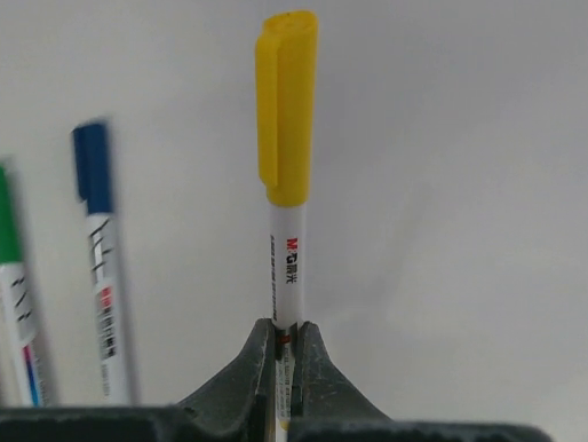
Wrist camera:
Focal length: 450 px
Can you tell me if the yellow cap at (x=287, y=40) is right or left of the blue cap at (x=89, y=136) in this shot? Right.
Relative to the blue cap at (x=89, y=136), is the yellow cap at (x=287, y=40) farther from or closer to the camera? Closer.
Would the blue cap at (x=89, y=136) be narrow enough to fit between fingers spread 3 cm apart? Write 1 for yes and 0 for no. 1
